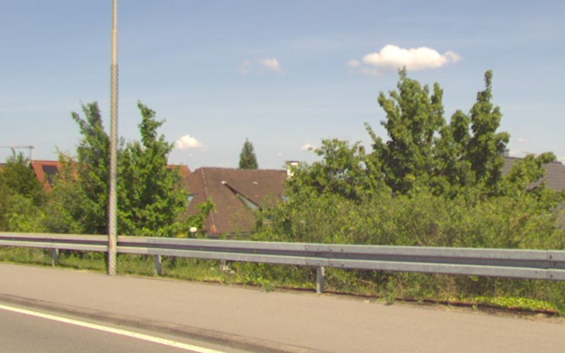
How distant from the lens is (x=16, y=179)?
30.6 metres

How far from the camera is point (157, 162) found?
15.4 meters

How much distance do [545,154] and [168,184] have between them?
9095 mm

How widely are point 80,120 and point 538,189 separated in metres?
11.1

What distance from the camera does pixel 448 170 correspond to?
14179 millimetres

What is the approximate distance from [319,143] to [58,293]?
671 centimetres

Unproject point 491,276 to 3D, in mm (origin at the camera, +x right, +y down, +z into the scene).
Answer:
(2571, 1195, 8174)

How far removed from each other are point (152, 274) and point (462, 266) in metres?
6.60

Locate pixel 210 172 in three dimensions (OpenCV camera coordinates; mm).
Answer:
(-4451, -257, 42937)

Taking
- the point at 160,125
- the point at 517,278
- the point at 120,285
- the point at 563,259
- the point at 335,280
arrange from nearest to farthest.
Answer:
the point at 563,259 → the point at 517,278 → the point at 335,280 → the point at 120,285 → the point at 160,125

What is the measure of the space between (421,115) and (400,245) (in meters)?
6.89

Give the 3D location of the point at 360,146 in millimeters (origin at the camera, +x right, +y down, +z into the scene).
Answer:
(1920, -721, 16496)

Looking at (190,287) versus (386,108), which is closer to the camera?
(190,287)

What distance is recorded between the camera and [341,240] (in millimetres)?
10489

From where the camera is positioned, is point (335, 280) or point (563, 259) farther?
point (335, 280)

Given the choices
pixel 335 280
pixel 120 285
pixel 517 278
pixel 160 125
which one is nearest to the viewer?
pixel 517 278

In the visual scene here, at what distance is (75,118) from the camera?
17122 millimetres

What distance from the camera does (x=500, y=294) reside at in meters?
7.93

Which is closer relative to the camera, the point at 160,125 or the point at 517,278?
the point at 517,278

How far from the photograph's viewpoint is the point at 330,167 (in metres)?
15.9

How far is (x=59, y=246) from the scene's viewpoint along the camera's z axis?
48.1 ft

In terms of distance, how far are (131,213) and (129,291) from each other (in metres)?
5.71

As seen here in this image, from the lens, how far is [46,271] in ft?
47.9
